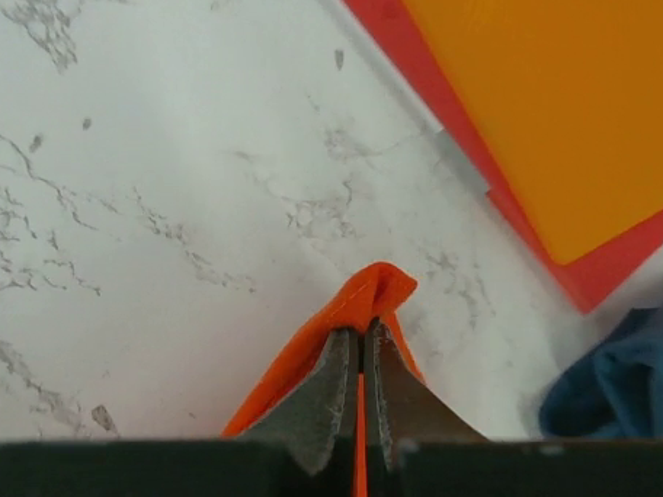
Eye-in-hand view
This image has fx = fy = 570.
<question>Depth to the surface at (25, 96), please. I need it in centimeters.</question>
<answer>Somewhere near 30.7 cm.</answer>
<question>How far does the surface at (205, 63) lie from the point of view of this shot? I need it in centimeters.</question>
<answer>32.1 cm, roughly.</answer>
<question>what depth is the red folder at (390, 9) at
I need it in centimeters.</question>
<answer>Estimated at 32.2 cm.</answer>
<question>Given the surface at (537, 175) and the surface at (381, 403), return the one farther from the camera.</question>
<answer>The surface at (537, 175) is the more distant one.</answer>
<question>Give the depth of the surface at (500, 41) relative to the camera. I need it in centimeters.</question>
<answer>The depth is 32.4 cm.</answer>
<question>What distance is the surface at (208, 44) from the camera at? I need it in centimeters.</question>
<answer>About 32.3 cm.</answer>
